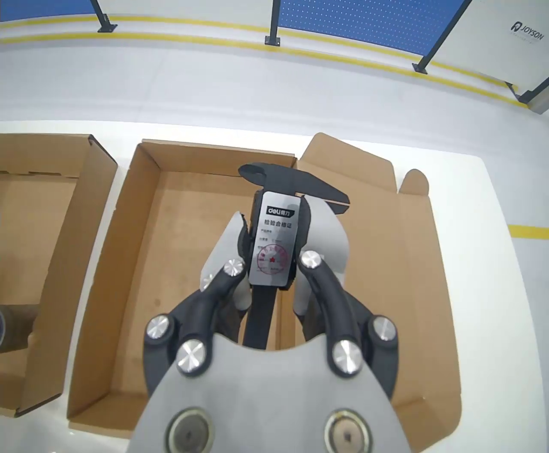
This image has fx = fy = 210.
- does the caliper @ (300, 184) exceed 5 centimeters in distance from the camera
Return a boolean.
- True
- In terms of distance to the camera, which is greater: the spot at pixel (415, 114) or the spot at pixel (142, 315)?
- The spot at pixel (415, 114).
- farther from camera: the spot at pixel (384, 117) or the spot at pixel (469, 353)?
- The spot at pixel (384, 117).
